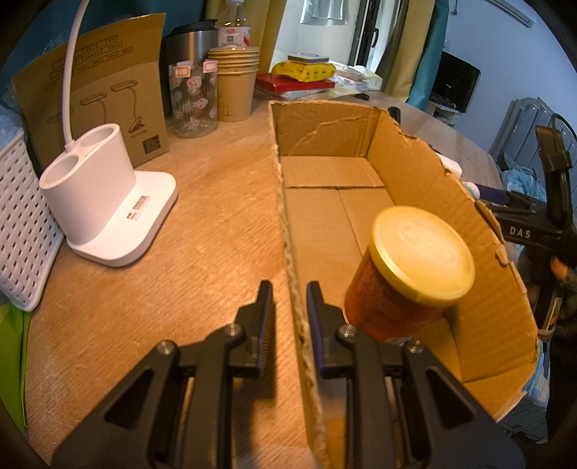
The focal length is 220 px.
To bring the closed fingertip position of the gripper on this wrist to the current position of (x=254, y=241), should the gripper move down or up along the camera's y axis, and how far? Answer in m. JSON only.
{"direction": "up", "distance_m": 0.029}

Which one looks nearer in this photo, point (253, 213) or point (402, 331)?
point (402, 331)

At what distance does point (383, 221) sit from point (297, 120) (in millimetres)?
155

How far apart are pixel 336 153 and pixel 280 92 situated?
0.225 m

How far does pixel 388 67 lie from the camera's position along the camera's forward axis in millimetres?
824

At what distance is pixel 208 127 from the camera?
25.8cm

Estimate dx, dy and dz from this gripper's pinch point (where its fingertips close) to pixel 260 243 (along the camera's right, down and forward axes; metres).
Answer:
(-0.018, -0.027, 0.029)

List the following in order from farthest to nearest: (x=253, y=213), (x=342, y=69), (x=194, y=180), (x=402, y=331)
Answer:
(x=342, y=69)
(x=194, y=180)
(x=253, y=213)
(x=402, y=331)

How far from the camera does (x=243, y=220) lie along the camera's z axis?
0.565 feet

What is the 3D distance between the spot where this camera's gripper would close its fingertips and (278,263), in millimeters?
24

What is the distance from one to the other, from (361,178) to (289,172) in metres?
0.074

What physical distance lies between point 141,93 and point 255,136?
15.7 cm

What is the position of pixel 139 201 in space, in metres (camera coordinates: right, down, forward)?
(-0.125, -0.026, 0.156)

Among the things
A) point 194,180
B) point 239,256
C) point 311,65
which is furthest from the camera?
point 311,65

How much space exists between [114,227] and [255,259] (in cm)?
11.7

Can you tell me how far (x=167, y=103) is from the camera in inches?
10.52

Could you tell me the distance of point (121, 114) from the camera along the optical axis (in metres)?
0.156

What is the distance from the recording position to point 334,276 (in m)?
0.143

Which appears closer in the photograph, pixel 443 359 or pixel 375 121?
pixel 443 359

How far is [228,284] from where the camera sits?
5.33 inches

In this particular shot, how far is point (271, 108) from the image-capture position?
177 millimetres

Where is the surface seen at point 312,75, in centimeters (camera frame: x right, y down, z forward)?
(5.3, -32.1, 36.8)

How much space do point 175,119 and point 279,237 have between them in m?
0.220

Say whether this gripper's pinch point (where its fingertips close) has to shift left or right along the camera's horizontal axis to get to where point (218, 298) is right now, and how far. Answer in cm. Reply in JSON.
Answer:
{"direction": "left", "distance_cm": 4.2}

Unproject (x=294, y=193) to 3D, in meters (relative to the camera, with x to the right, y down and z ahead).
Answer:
(0.007, -0.034, 0.192)

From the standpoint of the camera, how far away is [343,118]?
0.659ft

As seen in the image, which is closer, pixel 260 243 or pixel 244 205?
pixel 260 243
